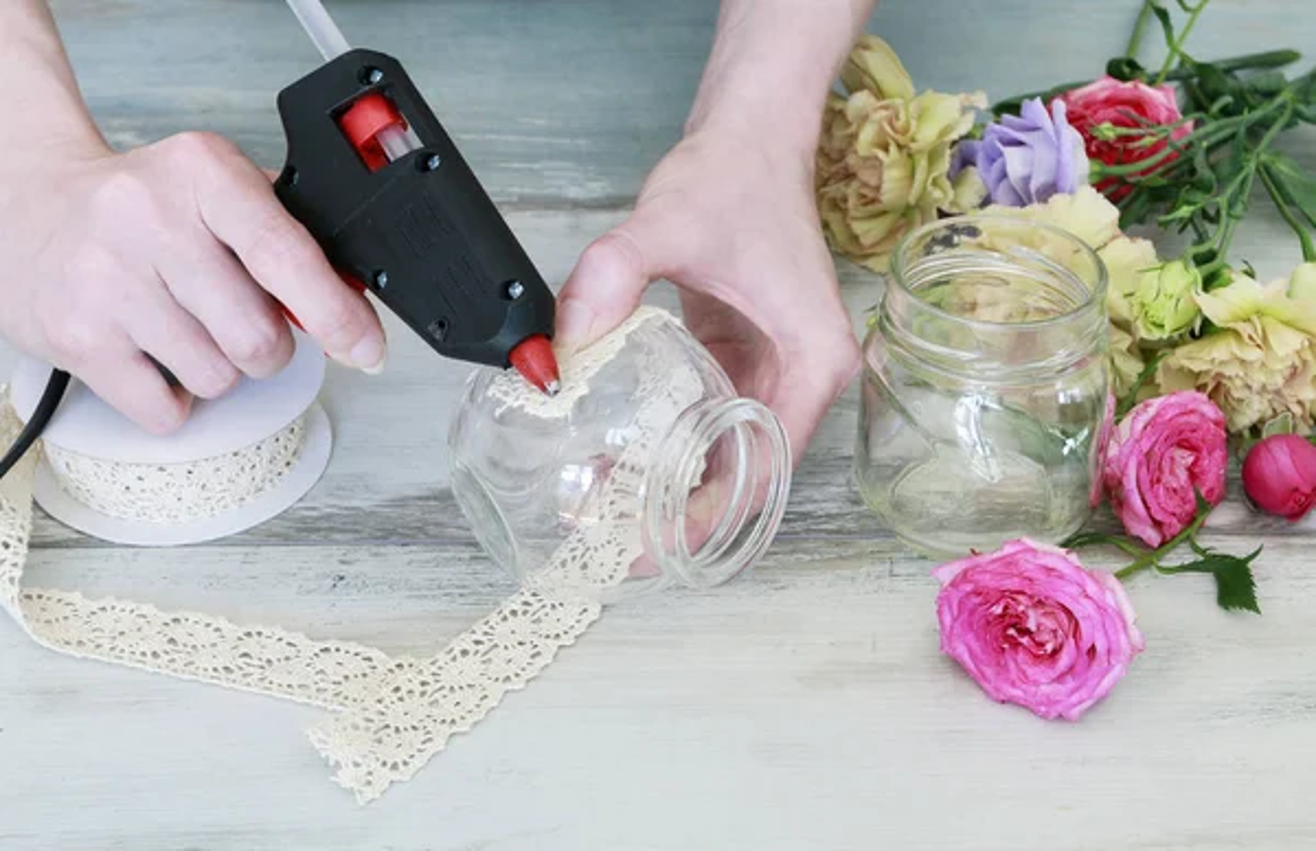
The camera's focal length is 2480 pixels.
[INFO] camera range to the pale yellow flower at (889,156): 71.5 cm
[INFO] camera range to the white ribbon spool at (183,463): 62.5 cm
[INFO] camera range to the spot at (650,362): 59.0 cm
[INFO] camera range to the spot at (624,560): 59.3 cm
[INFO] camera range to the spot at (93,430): 62.9 cm
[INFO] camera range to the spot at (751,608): 61.3 cm
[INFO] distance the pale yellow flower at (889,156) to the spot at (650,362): 15.5 cm
